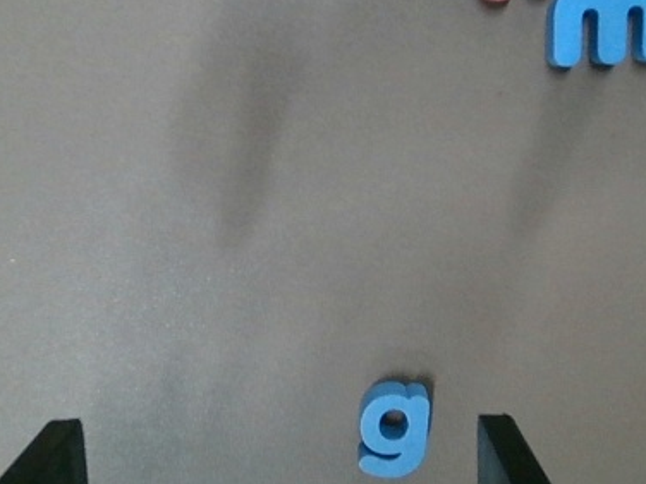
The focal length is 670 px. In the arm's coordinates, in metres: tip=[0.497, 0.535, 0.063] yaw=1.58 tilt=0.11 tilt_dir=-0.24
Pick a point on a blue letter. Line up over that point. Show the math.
Blue letter: pixel (645, 2)
Spot straight below the gripper: (298, 315)
Error right in the image ~ 0.106 m
Error up in the image ~ 0.103 m
Image right, in the arm's axes = (cos(yaw), sin(yaw)) = (cos(1.58), sin(1.58)) = (-0.009, 1.000)
Image up, in the arm's axes = (-sin(yaw), cos(yaw)) = (-1.000, -0.009)
Move = error right * image right + error up * image up = 0.106 * (-0.009, 1.000) + 0.103 * (-1.000, -0.009) = (-0.104, 0.105) m
Goal = tip + move = (0.497, 0.535) + (-0.104, 0.105) = (0.393, 0.640) m
Length of the move = sqrt((-0.104)**2 + 0.105**2) = 0.148 m
Lined up before the move (within 0.02 m)? 0.148 >= 0.02, so no
